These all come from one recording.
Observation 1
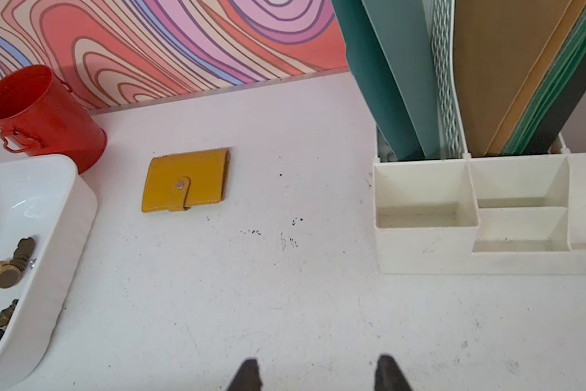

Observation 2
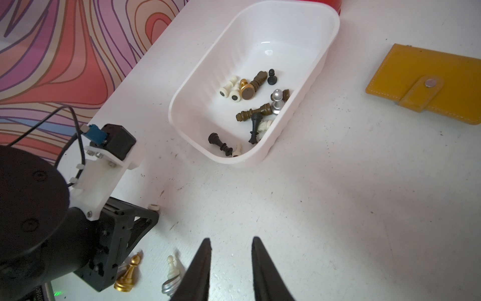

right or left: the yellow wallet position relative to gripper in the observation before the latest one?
Left

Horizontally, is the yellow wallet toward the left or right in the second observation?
Right

